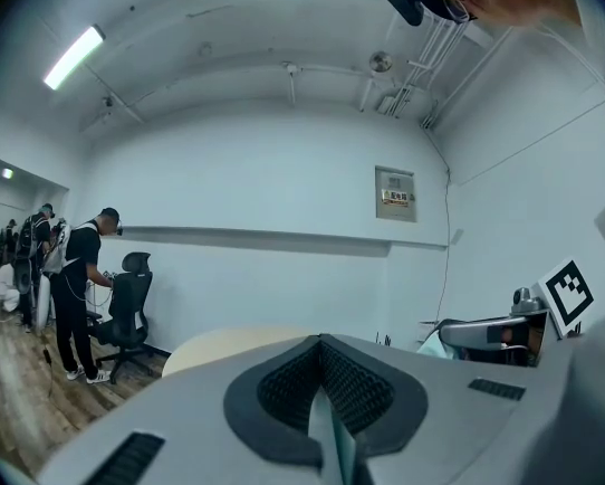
Query: How much distance separates the camera from the spot at [401, 267]?
Result: 5 ft
Query: What is the distance between the camera and the spot at [448, 230]?
Result: 5 ft
Query: How far is the spot at [213, 210] from where the picture was taken?
Result: 5 ft
Query: Report the point-to-point distance between the spot at [213, 210] and the spot at [420, 113].
Result: 8 ft
Query: Where along the depth axis is the spot at [333, 104], counting from the camera?
Result: 5 ft
Query: Say how far the spot at [333, 104] is from the spot at [401, 267].
Result: 6 ft
Query: Can you estimate how far the spot at [250, 105] is from the spot at [448, 230]?
Result: 9 ft
Query: Camera-to-spot at [250, 105] range?
Result: 5 ft
